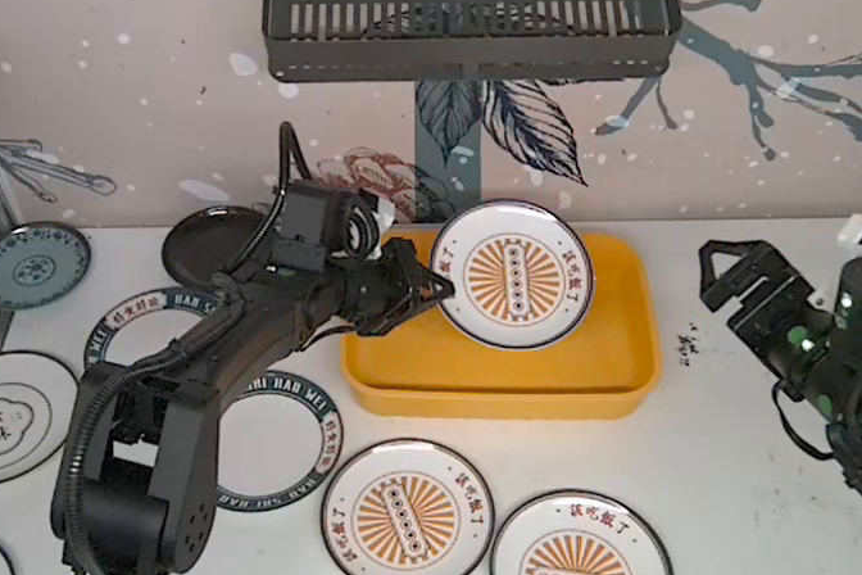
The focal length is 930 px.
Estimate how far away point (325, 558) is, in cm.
92.9
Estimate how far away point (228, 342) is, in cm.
68.8
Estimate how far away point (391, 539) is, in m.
0.944
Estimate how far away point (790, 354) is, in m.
0.689
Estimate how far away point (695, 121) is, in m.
1.154
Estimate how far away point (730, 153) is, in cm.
119.0
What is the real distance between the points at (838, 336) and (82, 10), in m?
0.849
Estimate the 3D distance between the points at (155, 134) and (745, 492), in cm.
80.0
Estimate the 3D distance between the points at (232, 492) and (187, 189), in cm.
44.1
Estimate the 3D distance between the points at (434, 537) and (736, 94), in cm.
63.9
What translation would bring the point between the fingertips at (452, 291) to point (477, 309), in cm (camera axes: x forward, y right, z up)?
-0.1, 2.7, -1.9
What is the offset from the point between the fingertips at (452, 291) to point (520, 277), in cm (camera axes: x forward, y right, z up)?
1.6, 7.5, 1.6
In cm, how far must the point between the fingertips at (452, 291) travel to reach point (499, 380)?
10.7
